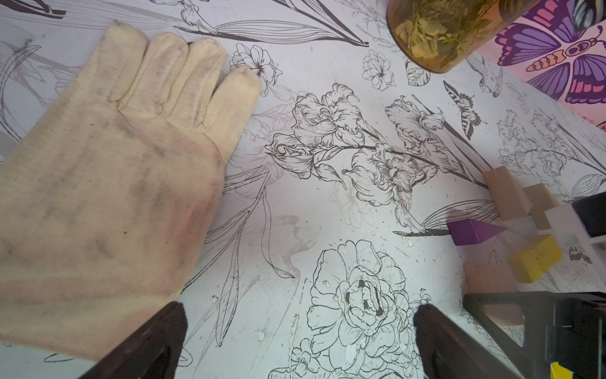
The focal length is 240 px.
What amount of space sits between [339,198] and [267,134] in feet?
0.314

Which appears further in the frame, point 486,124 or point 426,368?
point 486,124

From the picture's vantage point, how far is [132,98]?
7.71 inches

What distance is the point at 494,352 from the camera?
0.851ft

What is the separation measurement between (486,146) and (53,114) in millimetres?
505

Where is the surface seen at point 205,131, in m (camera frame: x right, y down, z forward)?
(-0.086, -0.048, 0.208)

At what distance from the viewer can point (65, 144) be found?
0.171m

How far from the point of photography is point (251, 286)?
0.193 m

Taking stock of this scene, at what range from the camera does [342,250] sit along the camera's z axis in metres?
0.230

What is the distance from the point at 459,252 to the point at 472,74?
31.3 cm

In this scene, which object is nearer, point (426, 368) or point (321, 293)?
point (426, 368)

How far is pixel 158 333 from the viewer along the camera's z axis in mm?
82

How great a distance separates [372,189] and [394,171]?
43mm

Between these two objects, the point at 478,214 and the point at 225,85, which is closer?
the point at 225,85

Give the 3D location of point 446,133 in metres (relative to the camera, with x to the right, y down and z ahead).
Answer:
(0.206, -0.076, 0.340)

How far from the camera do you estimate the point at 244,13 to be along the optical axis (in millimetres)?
273

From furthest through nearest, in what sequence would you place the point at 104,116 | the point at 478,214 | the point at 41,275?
the point at 478,214 > the point at 104,116 > the point at 41,275

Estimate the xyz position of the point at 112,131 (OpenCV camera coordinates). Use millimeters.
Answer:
(-147, -42, 182)

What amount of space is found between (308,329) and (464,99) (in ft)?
1.316

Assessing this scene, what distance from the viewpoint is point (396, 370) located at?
215mm

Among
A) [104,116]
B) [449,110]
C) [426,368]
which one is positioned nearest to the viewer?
[426,368]

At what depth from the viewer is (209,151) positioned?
201mm

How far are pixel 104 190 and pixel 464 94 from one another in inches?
19.11
